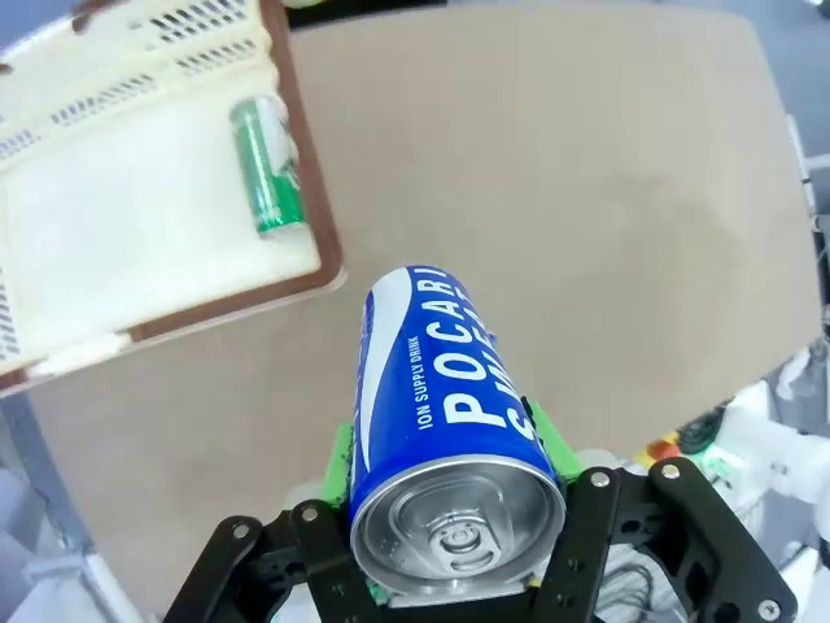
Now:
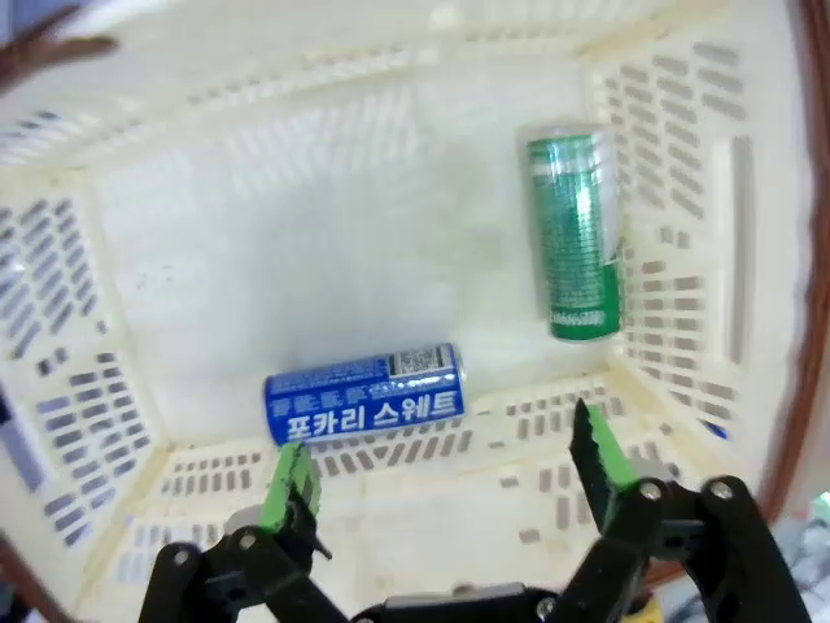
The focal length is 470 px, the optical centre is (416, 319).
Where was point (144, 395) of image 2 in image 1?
[18, 323]
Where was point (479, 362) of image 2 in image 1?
[220, 273]
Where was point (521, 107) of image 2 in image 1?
[234, 101]
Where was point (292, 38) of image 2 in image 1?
[80, 69]
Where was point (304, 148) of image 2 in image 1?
[113, 147]
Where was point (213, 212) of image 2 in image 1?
[64, 192]
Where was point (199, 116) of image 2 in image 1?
[60, 135]
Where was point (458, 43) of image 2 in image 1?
[178, 66]
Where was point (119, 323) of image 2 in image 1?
[8, 271]
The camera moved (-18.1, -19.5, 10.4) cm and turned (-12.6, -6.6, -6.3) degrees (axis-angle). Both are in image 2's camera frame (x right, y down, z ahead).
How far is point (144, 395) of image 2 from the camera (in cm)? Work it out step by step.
In image 1: (18, 323)
Lens distortion: too large to triangulate
Depth by eye ≈ 32.9 cm
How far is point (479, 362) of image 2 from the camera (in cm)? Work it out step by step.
In image 1: (220, 273)
Lens distortion: too large to triangulate
Depth by eye ≈ 34.0 cm
